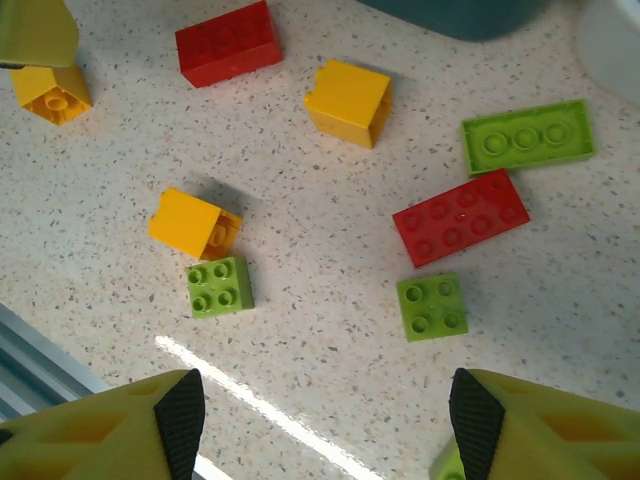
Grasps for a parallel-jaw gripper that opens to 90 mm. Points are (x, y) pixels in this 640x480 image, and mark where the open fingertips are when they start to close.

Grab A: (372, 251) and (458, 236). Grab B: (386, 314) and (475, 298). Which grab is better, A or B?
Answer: B

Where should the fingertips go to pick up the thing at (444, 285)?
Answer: [[380, 314], [481, 298]]

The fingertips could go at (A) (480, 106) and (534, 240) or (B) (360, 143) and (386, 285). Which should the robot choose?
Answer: A

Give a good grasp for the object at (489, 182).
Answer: [[453, 110], [524, 247]]

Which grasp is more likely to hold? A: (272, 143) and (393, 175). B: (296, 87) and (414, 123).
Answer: B

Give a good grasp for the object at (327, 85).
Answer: [[314, 161], [385, 63]]

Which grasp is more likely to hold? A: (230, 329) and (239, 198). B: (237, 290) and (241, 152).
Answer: A

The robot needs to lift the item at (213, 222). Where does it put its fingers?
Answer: [[197, 186], [222, 325]]

